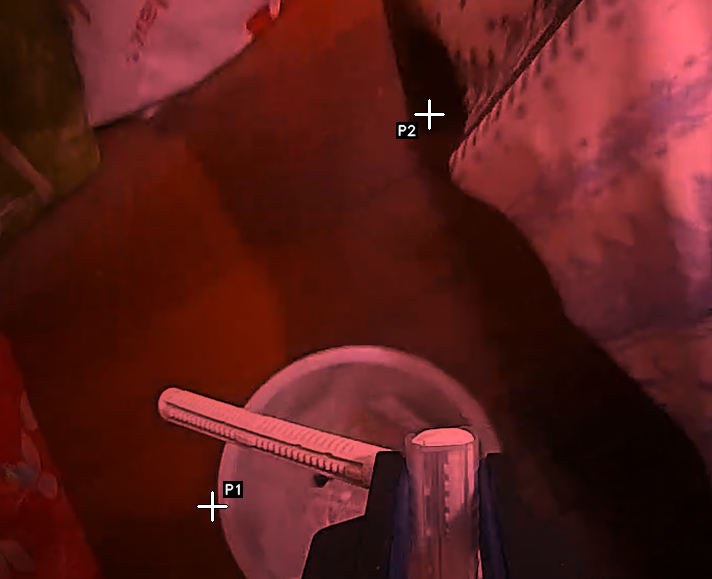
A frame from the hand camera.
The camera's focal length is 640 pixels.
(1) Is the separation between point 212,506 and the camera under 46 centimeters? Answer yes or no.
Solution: No.
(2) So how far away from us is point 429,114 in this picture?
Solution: 62.4 centimeters.
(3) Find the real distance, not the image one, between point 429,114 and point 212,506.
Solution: 44.2 centimeters.
